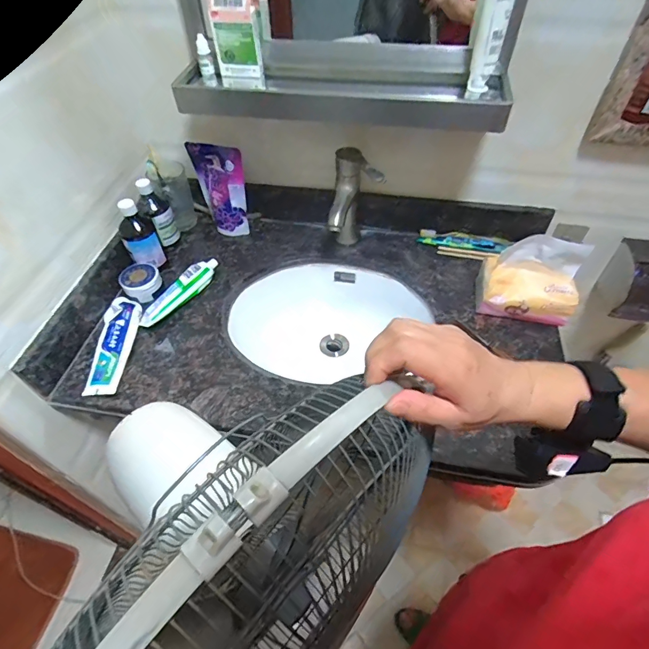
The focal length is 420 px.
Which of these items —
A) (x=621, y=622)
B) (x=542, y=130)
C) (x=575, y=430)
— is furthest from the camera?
(x=542, y=130)

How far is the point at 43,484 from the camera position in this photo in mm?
807

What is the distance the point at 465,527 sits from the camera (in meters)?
1.424

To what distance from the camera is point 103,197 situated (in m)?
0.746

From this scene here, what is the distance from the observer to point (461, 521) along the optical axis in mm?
1432

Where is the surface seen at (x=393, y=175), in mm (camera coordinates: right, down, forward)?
(134, -290, 808)

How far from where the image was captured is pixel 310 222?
0.933 m

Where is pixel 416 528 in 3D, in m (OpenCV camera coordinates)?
(0.304, 0.679, 1.381)

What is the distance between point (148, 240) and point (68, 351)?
247 mm

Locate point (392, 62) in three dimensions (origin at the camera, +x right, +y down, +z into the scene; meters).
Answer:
(0.112, -0.430, 0.683)

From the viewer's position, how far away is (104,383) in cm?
65.8

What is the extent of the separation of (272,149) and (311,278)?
27.2 cm

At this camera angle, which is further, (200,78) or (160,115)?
(160,115)

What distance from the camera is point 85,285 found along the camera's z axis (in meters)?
0.715

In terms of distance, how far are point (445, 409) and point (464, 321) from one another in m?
0.482

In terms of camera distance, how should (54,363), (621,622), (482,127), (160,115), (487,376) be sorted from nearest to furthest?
(621,622), (487,376), (482,127), (54,363), (160,115)

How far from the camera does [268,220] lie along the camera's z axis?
3.067 ft

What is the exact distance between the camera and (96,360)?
27.20 inches

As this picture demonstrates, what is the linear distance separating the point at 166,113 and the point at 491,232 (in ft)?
2.324

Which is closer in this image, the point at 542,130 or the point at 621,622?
the point at 621,622

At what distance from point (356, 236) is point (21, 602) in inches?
55.98

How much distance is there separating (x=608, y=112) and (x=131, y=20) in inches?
32.03

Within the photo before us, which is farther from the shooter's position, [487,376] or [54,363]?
[54,363]
